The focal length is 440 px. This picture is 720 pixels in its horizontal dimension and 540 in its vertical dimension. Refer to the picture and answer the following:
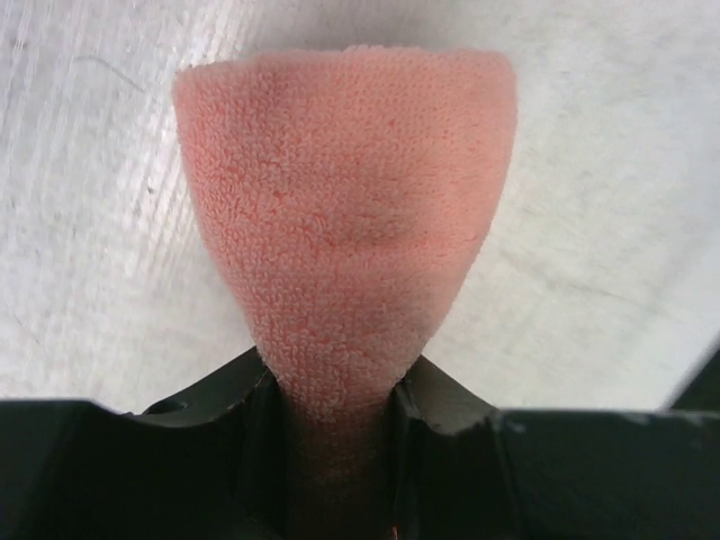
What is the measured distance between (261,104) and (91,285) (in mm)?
119

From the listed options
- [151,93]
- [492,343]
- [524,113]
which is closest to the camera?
[151,93]

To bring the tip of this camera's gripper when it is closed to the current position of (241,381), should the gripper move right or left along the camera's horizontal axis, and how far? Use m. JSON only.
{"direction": "left", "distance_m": 0.018}

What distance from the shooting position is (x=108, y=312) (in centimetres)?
16.5

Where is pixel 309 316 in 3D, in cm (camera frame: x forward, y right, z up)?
(8.5, -0.9, -0.8)

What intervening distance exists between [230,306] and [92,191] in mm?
62

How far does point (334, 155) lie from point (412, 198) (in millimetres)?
17

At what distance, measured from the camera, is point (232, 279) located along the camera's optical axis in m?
0.088

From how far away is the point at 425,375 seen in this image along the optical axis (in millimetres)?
93

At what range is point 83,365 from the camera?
171 millimetres

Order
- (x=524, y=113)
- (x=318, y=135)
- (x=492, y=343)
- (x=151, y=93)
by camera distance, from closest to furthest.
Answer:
(x=318, y=135)
(x=151, y=93)
(x=524, y=113)
(x=492, y=343)

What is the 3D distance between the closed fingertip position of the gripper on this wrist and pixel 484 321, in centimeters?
7.6

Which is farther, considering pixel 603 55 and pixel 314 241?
pixel 603 55

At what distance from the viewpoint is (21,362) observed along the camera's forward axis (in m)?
0.166

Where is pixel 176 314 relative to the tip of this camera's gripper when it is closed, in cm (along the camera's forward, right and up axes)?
(2.0, -6.5, 0.2)

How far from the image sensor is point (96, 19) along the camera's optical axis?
129mm

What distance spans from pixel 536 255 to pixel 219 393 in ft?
0.487

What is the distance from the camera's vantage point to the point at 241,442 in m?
0.065

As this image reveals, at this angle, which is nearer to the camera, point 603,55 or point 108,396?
point 603,55

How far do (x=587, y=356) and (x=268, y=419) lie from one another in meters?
0.184

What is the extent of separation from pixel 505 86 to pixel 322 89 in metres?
0.041

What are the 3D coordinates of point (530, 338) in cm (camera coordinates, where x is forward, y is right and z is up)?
(20.3, 7.9, -2.9)

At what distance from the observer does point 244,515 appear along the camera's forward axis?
0.233 ft

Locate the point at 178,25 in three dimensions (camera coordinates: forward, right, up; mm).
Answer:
(133, -55, 76)

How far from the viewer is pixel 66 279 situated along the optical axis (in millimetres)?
157

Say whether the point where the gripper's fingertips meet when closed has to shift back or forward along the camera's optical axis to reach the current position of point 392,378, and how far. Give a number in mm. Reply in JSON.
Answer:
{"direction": "back", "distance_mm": 60}

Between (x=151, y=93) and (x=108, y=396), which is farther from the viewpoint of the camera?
(x=108, y=396)
